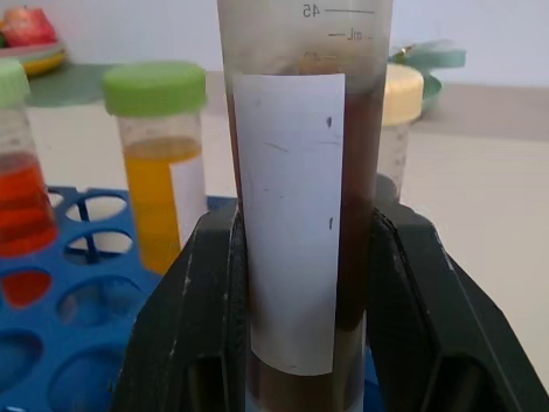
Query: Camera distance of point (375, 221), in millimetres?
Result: Roughly 83 millimetres.
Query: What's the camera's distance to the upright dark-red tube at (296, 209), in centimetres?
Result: Roughly 7.6 centimetres.
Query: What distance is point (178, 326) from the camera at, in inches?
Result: Roughly 2.5 inches.
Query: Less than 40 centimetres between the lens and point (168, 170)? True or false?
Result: True.
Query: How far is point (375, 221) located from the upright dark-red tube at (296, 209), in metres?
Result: Roughly 0.016 metres.
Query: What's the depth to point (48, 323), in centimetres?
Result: Roughly 15.5 centimetres.
